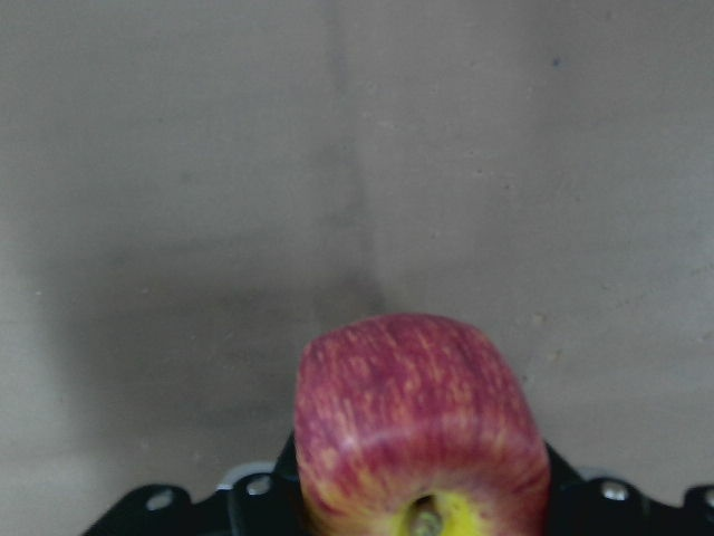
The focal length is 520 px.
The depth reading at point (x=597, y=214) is 150 mm.
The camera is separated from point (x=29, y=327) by 153 mm.
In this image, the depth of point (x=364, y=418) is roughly 105 mm.
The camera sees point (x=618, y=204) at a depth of 149 mm.
